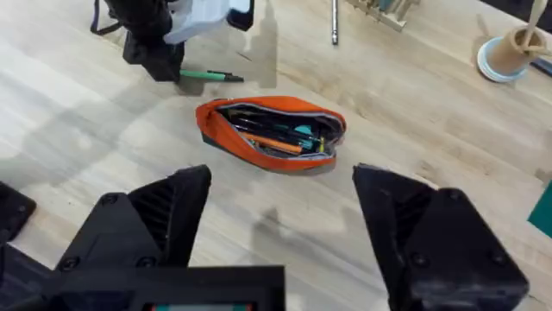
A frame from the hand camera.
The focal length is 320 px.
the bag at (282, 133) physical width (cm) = 10.6
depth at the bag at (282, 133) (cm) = 50.0
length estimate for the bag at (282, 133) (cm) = 21.8
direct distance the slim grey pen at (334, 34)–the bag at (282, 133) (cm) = 21.4
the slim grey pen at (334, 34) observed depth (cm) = 56.4
